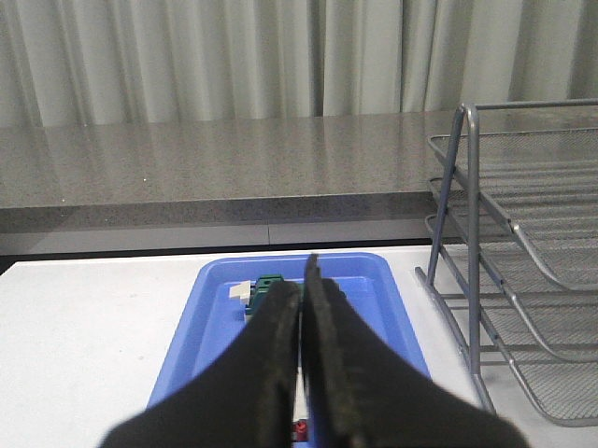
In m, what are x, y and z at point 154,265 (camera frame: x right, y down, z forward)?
(-0.226, 0.097, 0.716)

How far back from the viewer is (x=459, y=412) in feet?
0.203

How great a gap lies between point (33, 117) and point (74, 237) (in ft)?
2.400

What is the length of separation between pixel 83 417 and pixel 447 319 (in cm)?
39.5

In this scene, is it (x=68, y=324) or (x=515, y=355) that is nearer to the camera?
(x=515, y=355)

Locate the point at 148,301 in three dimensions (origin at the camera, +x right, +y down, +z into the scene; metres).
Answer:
(-0.206, 0.134, 0.625)

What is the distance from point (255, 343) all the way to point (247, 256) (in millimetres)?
636

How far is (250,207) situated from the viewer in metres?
0.714

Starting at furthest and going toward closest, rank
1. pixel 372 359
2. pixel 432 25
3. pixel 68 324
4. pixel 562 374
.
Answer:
pixel 432 25, pixel 68 324, pixel 562 374, pixel 372 359

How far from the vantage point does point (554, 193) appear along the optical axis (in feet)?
1.675

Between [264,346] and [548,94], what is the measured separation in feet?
4.501

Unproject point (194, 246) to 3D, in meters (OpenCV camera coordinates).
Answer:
(-0.172, 0.071, 0.750)

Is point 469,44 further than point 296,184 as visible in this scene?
Yes

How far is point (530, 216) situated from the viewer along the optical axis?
0.466 m

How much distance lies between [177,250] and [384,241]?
1.114 feet

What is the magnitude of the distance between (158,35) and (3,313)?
799 mm

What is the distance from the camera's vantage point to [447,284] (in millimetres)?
614

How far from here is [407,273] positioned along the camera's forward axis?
661mm

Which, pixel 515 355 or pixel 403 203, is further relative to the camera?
pixel 403 203

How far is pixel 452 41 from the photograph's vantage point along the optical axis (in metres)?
1.186

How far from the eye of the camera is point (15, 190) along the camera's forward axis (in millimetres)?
785

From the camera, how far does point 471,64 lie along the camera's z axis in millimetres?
1227

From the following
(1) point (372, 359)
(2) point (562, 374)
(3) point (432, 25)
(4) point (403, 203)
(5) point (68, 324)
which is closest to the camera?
(1) point (372, 359)
